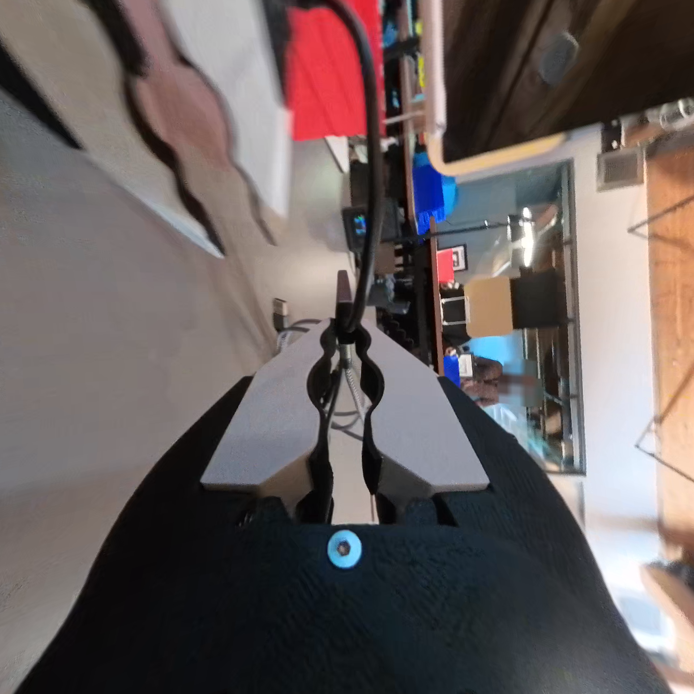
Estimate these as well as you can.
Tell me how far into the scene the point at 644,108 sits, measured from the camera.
Its depth is about 46.3 cm.
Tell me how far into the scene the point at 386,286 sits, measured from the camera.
Its depth is about 60.5 cm.
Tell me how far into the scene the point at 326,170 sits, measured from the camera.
Its depth is about 43.8 cm.
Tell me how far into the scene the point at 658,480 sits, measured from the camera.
Its depth is about 323.1 cm.
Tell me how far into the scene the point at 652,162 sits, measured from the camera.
Its depth is about 301.1 cm.
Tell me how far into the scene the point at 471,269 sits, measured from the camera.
Its depth is about 375.5 cm.
